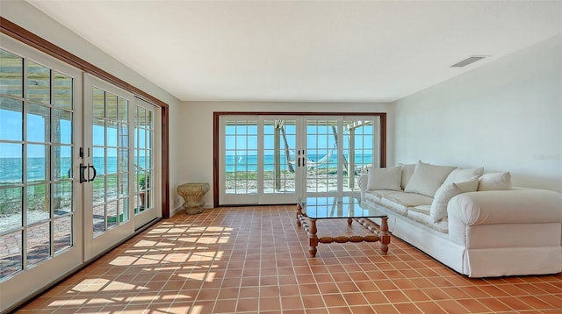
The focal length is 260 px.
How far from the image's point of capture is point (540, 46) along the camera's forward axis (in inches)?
104

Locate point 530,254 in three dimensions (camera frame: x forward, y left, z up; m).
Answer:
(2.31, -2.20, -0.86)

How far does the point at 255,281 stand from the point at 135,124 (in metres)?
2.82

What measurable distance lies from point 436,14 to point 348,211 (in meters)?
2.16

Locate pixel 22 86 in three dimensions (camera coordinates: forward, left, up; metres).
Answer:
(1.91, 1.88, 0.51)

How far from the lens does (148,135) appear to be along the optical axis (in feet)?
13.8

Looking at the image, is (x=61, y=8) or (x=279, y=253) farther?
(x=279, y=253)

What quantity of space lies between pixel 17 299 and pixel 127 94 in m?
2.39

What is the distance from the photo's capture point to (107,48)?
270 centimetres

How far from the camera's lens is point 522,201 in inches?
88.2

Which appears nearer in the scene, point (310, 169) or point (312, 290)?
point (312, 290)

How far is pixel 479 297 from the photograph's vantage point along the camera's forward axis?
1999 millimetres

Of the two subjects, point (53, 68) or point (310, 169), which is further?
point (310, 169)

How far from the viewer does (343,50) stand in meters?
2.75

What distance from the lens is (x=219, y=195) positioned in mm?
5465

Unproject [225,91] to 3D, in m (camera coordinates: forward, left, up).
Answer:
(4.54, 0.96, 1.13)

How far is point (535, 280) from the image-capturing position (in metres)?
2.27

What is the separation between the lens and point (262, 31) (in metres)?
2.31

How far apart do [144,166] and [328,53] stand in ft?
10.3

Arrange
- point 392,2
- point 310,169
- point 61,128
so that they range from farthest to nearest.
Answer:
point 310,169 > point 61,128 > point 392,2

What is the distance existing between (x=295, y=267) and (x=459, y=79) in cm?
343

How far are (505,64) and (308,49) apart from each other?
91.0 inches

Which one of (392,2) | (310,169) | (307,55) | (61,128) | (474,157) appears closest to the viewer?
(392,2)
